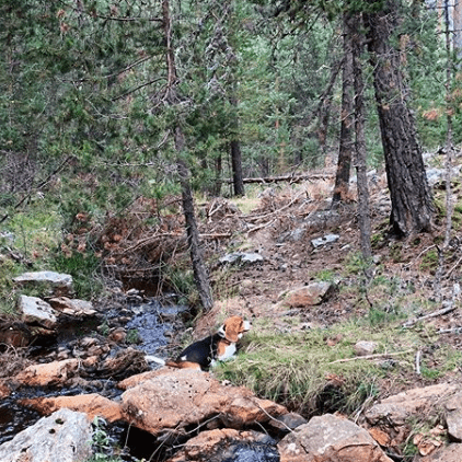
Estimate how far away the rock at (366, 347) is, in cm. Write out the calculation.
Opposite edges: (353, 348), (377, 348)
True span ≈ 24.0 cm
Apparent span = 377 − 353 = 24 px
Focal length ≈ 510 px
Distance = focal length × true span ÷ apparent span = 510 × 24.0 ÷ 24 = 510.0 cm
